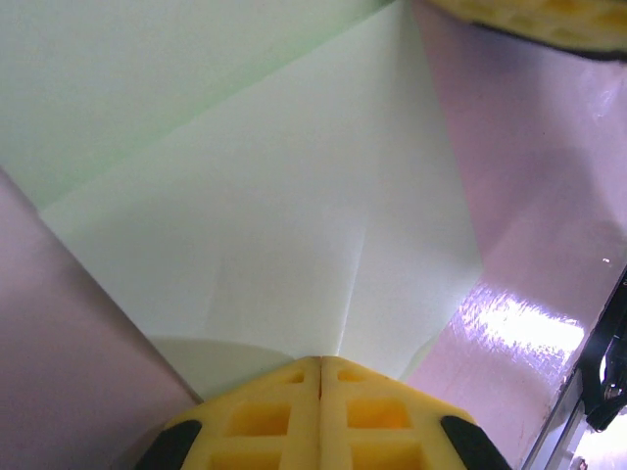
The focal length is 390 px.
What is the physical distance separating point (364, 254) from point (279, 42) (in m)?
0.05

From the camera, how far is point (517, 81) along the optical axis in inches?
5.62

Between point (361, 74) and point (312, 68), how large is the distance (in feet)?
0.05

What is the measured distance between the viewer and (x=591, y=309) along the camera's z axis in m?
0.24

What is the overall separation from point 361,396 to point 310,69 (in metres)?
0.07

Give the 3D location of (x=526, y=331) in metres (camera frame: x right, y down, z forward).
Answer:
(0.099, 0.045, 0.177)

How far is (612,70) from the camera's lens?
20.6 cm

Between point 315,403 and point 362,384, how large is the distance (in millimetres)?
12

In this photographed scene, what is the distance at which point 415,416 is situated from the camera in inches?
2.51

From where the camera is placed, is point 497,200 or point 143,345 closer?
point 143,345

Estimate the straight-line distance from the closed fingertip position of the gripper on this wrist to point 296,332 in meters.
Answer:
0.01

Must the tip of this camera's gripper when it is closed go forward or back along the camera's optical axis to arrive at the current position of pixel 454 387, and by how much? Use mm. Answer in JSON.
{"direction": "forward", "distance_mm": 47}

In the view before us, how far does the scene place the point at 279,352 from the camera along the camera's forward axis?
0.288 feet

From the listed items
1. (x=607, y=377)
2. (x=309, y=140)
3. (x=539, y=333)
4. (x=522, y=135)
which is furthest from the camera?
(x=607, y=377)

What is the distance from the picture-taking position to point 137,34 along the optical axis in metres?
0.06

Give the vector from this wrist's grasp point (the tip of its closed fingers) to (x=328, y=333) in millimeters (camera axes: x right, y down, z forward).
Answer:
(2, -10, 3)

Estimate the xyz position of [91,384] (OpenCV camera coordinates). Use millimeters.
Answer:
(-37, 25, 64)

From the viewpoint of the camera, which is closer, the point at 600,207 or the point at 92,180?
the point at 92,180

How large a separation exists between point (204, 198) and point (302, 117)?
28mm

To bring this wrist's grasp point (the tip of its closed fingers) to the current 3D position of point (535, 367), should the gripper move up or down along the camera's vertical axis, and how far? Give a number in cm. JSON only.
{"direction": "down", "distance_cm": 3.2}

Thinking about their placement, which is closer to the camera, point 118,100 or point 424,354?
point 118,100

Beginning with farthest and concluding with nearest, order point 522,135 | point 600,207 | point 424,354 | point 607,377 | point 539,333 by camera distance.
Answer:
point 607,377 > point 600,207 > point 539,333 > point 522,135 > point 424,354

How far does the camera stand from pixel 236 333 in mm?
80

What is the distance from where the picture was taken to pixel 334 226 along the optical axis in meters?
0.09

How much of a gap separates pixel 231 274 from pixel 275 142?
2.9 cm

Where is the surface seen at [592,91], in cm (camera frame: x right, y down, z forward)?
(14.0, -7.2, 19.2)

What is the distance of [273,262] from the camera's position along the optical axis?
3.30 inches
